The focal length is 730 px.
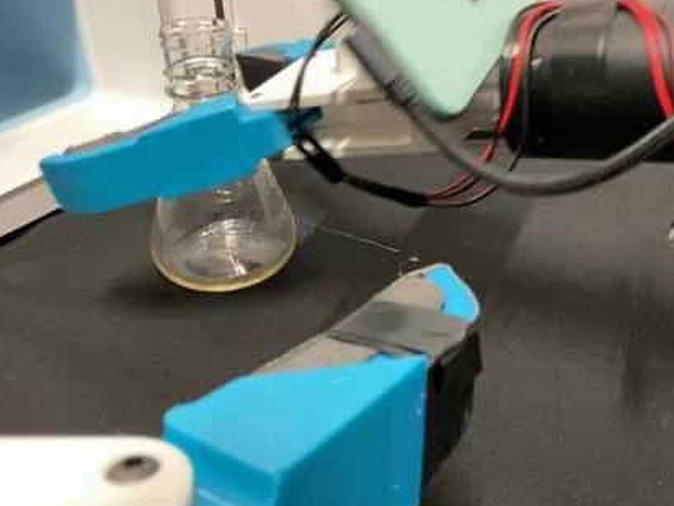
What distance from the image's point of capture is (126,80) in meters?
0.588

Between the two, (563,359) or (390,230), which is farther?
(390,230)

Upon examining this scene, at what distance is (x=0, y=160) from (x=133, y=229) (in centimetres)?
12.0

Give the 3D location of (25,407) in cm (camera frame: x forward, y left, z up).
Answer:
(32.0, 13.3, -6.6)

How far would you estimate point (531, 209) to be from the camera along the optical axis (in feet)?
1.481

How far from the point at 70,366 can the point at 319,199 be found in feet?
0.644

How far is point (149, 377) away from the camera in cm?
33.3

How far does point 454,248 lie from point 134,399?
193 mm

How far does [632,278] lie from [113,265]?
0.930 ft

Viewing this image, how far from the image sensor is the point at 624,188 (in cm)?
47.2

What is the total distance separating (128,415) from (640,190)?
340mm

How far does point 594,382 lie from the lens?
315mm

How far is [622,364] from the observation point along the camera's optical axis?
325 mm

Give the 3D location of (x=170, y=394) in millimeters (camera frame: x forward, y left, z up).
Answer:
(323, 72, -61)

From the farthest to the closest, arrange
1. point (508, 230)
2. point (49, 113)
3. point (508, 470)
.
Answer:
point (49, 113)
point (508, 230)
point (508, 470)

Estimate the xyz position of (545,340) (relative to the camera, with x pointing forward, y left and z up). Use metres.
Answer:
(0.342, -0.097, -0.040)

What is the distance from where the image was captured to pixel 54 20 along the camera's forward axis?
1.954 feet

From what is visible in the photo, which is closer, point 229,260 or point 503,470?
point 503,470

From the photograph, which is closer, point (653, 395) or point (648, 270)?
point (653, 395)

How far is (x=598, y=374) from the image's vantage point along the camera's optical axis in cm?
32.0

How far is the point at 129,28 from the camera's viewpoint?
56.2 cm

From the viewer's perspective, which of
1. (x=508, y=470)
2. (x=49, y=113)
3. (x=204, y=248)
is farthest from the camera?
(x=49, y=113)

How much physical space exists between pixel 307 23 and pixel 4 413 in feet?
1.136
